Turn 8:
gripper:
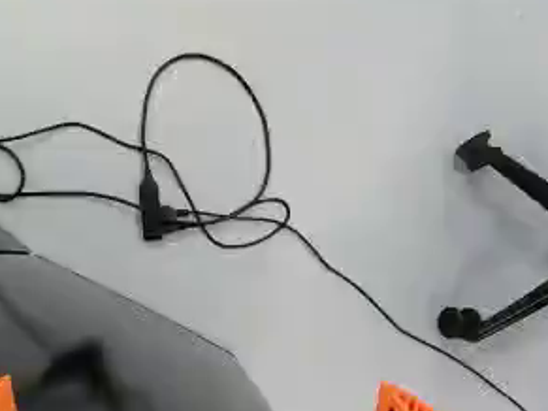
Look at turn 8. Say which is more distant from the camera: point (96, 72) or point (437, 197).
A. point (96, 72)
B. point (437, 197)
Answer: B
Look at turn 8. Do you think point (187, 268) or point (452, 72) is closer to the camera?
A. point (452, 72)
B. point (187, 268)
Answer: B
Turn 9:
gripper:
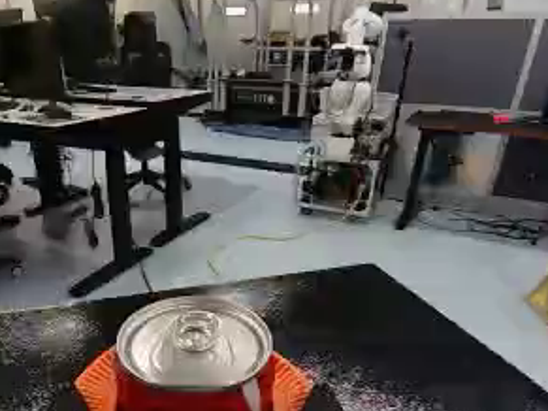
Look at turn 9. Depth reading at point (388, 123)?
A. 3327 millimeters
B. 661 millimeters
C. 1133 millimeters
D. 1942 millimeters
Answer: A
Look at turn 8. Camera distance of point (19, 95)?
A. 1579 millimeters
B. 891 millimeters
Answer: B
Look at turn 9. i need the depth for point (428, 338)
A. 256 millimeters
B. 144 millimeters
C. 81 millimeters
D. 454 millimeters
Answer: D
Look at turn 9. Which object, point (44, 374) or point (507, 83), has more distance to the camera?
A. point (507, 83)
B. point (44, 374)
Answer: A
